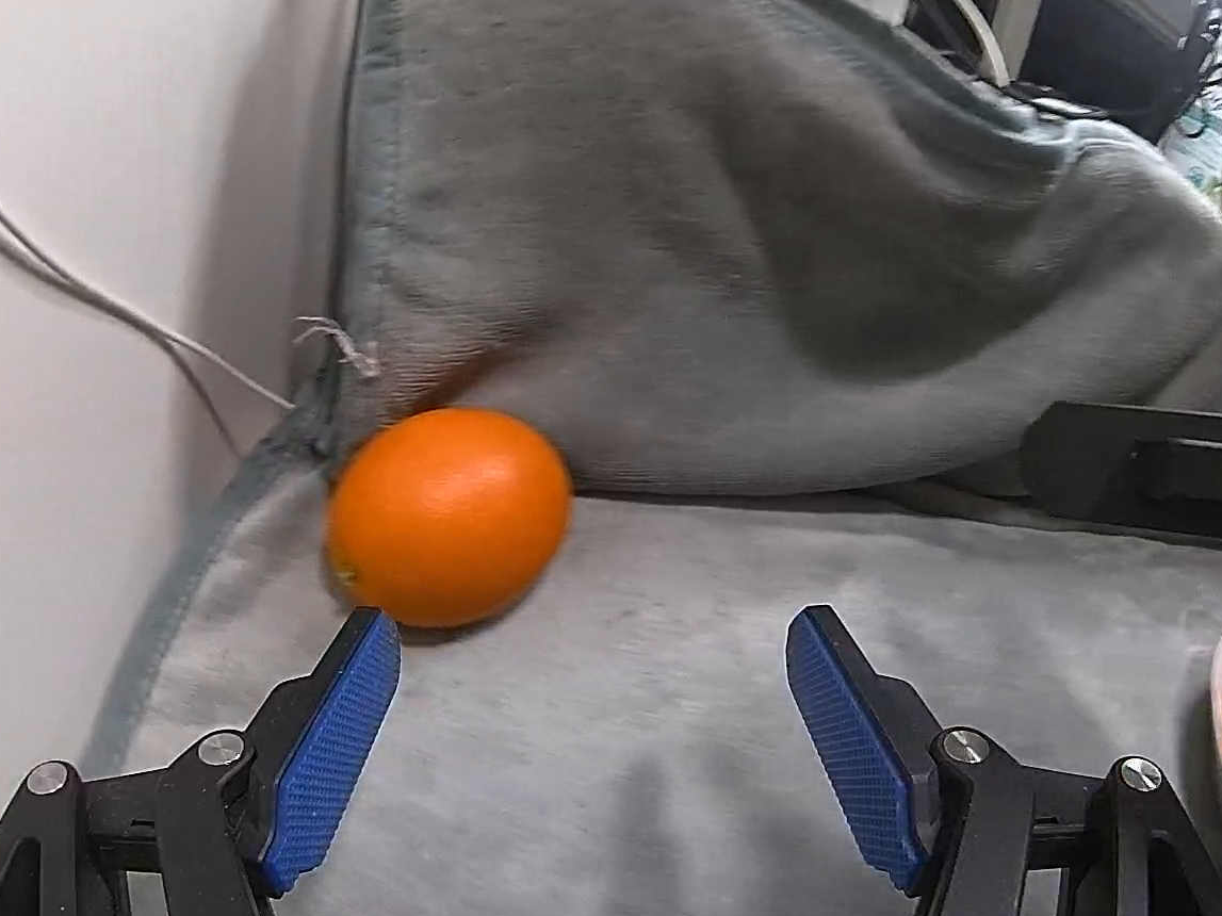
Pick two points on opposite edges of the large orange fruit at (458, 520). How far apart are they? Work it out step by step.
Actual size ≈ 6.5 cm
Endpoints: (346, 467), (547, 563)
Apparent size = √((547 - 346)² + (563 - 467)²) = 223 px
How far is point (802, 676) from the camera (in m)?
0.106
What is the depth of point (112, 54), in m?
0.106
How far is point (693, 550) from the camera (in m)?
0.240
